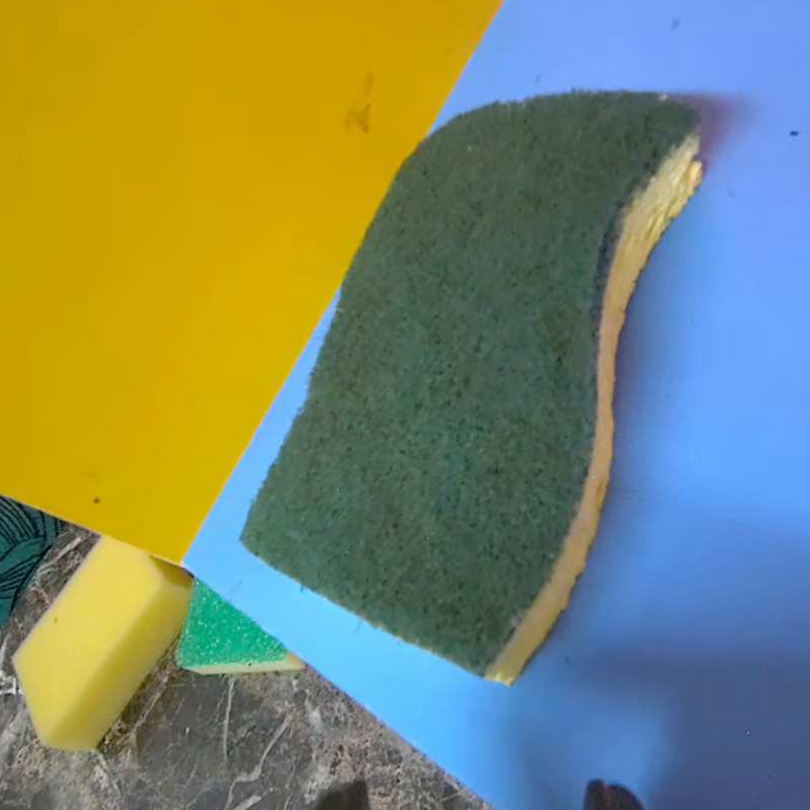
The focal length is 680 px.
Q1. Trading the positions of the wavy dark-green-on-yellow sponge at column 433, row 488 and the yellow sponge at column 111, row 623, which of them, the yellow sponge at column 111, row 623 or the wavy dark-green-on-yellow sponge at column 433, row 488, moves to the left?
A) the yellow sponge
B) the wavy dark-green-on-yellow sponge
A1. B

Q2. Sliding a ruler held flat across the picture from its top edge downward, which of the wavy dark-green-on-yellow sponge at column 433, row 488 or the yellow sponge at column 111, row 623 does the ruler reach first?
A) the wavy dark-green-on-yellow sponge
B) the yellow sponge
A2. A

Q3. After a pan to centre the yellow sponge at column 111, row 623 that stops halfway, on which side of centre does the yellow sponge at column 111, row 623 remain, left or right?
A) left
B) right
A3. A

